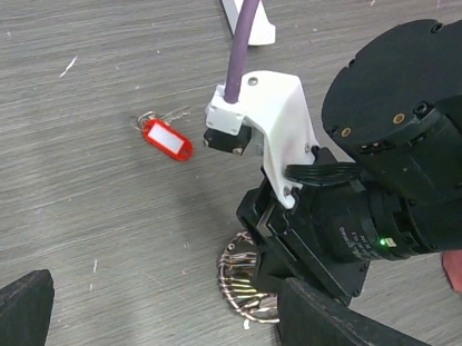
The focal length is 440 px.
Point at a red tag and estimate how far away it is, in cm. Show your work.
Pixel: (159, 134)
Edges: (144, 124), (190, 155)
Span in pixels = sqrt((190 - 144)^2 + (155 - 124)^2) = 55 px
Physical span: about 4.9 cm
Depth = focal length * physical span / span in pixels = 440 * 4.9 / 55 = 39.2 cm
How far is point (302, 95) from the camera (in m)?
0.240
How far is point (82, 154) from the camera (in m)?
0.367
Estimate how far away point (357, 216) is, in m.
0.237
